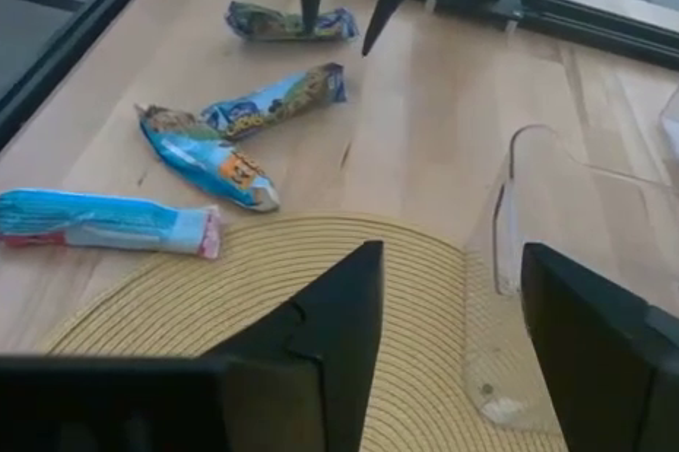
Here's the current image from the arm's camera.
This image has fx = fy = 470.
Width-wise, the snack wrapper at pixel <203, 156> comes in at 3.6 centimeters.
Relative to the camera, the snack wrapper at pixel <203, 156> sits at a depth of 33.2 centimeters.
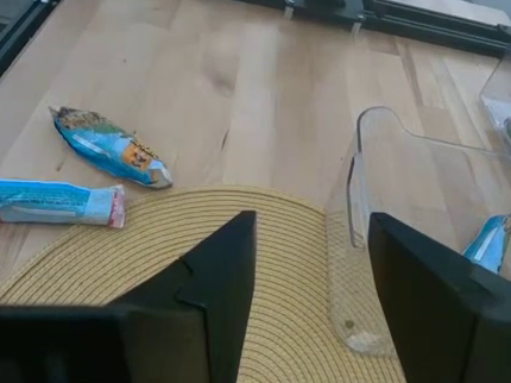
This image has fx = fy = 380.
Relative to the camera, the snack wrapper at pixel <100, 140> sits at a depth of 33.5 centimeters.
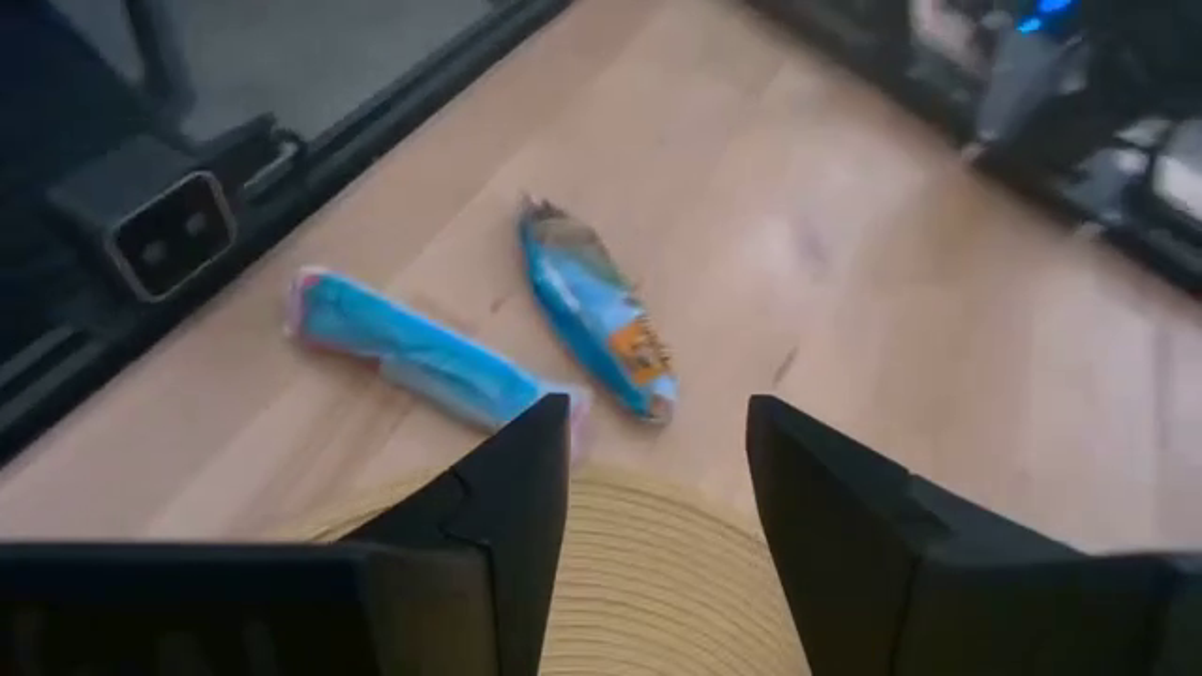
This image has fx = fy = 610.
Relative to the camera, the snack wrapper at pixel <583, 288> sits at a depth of 28.0 centimeters.
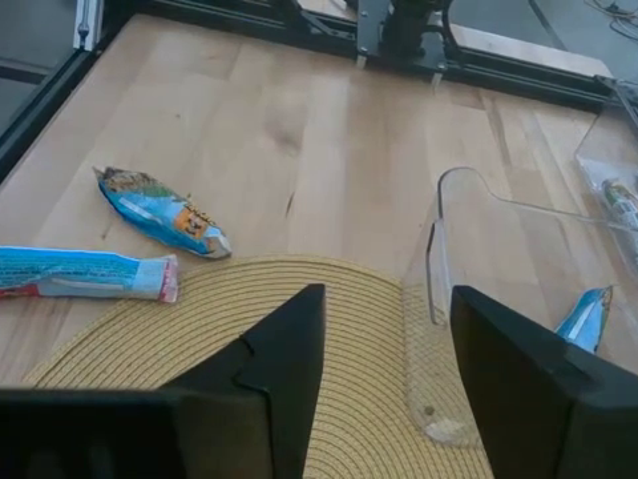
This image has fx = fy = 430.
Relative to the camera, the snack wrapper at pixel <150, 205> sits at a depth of 33.5 centimeters.
